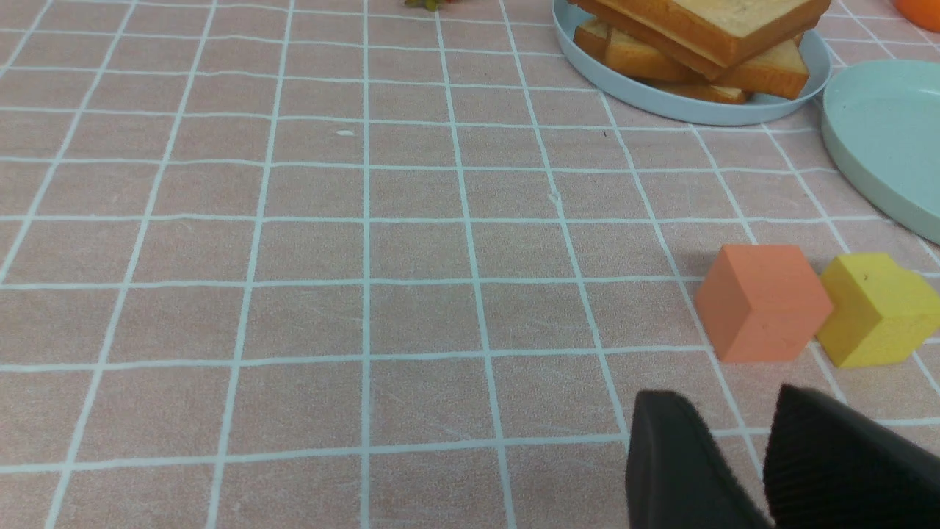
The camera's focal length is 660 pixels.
Width across the orange block, please.
55 mm
Camera distance of the pale-blue plate at [883, 94]?
448 mm
how far away is the orange block at [761, 298] from the pale-blue plate at [883, 94]
278 mm
